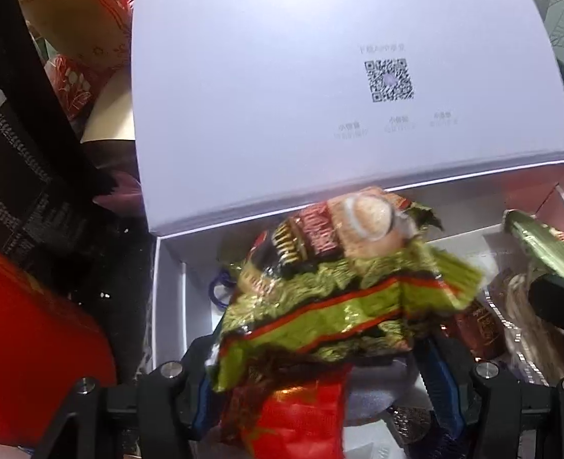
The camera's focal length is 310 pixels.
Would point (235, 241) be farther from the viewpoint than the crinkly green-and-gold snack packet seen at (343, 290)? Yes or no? yes
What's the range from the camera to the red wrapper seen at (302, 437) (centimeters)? roughly 9 centimeters
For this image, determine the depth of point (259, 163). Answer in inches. roughly 5 inches
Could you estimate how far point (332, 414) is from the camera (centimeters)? roughly 9 centimeters
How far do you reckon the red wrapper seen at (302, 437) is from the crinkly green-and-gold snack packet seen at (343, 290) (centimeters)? roughly 6 centimeters
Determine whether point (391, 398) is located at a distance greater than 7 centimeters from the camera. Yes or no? yes
